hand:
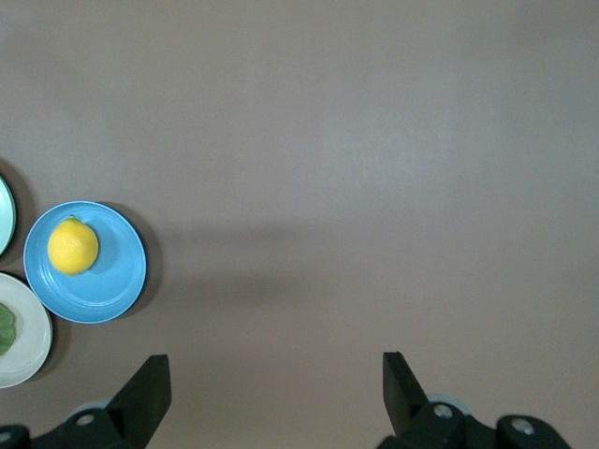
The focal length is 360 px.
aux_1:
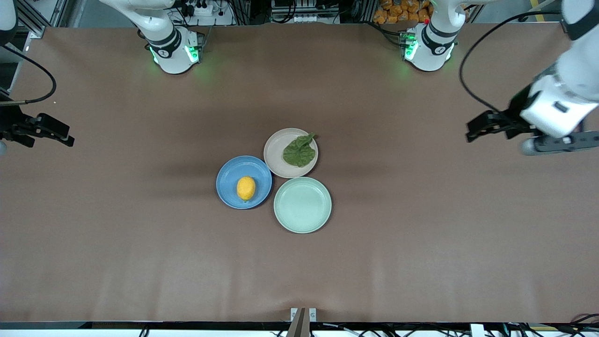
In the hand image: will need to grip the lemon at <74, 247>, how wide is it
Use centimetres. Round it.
roughly 8 cm
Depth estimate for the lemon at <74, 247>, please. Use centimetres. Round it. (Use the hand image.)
roughly 53 cm
